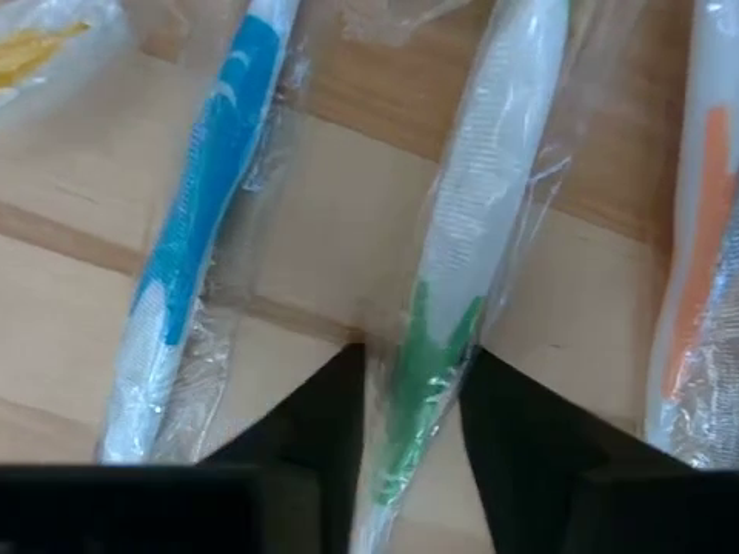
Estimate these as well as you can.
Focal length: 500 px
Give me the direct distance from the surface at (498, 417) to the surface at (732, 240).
They're about 50 mm apart.
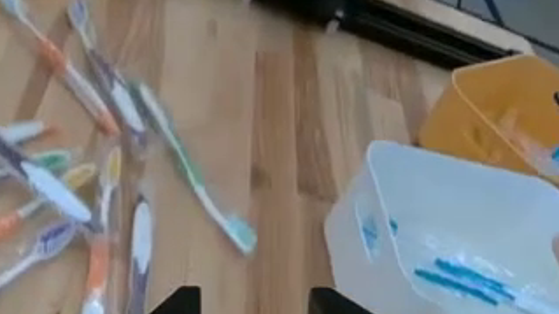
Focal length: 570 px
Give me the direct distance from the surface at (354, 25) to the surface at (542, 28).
They're about 3214 mm apart.
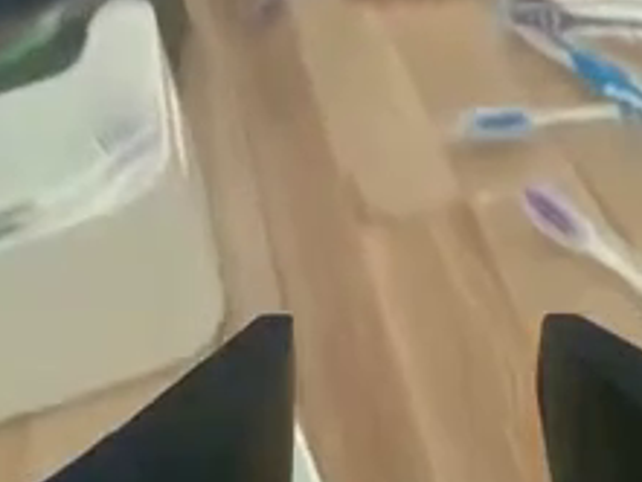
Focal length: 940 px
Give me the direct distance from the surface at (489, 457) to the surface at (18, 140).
They're about 228 mm apart.
